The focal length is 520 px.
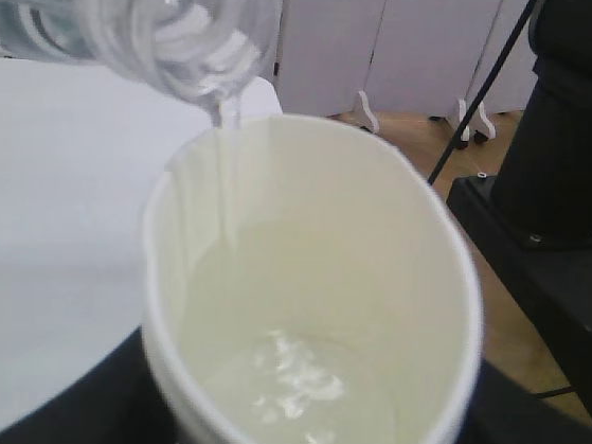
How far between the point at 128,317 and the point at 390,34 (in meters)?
1.81

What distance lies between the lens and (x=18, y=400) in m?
0.23

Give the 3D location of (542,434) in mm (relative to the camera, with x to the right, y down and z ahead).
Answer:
(32, 28, 70)

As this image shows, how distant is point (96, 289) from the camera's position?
10.96 inches

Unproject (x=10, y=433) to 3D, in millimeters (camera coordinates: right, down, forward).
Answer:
(-39, 29, 71)

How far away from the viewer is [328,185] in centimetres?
11.8

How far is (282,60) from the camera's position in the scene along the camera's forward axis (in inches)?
71.39

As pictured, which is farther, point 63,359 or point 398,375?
point 63,359

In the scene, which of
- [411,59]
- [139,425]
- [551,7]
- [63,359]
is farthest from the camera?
[411,59]

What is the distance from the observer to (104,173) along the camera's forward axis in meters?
0.36

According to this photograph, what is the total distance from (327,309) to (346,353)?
0.01 metres

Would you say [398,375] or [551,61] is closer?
[398,375]

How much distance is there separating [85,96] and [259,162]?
0.38m

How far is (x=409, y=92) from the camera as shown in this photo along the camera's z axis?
6.795 ft

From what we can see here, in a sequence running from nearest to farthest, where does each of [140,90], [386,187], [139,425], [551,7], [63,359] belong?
[139,425]
[386,187]
[63,359]
[551,7]
[140,90]

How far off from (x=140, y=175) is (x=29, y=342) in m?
0.15

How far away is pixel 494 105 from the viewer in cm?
230.4

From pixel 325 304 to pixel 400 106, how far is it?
2.07m

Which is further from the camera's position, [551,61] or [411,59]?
[411,59]

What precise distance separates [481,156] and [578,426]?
2158 millimetres

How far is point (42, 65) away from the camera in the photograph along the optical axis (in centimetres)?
47.4

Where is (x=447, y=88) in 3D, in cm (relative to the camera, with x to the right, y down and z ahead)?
(60.9, -53.8, 210.7)

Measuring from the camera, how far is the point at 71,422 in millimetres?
74
